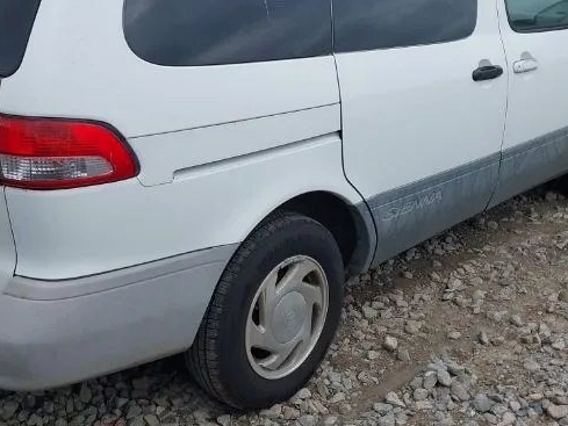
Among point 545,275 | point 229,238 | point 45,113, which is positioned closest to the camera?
point 45,113

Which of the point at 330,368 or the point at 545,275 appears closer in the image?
the point at 330,368

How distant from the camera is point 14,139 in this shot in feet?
7.16

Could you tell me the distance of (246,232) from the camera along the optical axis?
2.68 meters

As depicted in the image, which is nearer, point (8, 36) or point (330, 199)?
point (8, 36)

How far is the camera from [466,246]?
15.1 ft

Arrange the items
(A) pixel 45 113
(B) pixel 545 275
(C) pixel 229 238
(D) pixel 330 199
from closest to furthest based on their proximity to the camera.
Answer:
(A) pixel 45 113
(C) pixel 229 238
(D) pixel 330 199
(B) pixel 545 275

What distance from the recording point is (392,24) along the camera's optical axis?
3267mm

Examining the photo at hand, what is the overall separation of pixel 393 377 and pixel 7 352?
164cm

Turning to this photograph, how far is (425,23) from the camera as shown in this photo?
3451mm

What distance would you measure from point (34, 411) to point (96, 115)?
136 cm

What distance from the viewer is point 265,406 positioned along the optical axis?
3.05m

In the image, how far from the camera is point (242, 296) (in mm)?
2749

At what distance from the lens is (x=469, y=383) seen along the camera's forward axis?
129 inches

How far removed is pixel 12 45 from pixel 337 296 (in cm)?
161

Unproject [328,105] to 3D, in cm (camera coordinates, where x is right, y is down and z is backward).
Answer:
(16, -39, -291)

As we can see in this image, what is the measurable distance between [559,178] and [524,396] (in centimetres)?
241

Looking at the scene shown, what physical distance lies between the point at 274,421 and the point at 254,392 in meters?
0.16

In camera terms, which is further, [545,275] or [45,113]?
[545,275]

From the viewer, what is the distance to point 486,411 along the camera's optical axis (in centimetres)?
312

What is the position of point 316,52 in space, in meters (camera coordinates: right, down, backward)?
(0.12, -0.57, -2.91)

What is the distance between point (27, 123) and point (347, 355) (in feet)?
6.06

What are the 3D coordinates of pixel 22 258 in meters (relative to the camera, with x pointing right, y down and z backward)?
(-0.75, 0.13, -2.29)
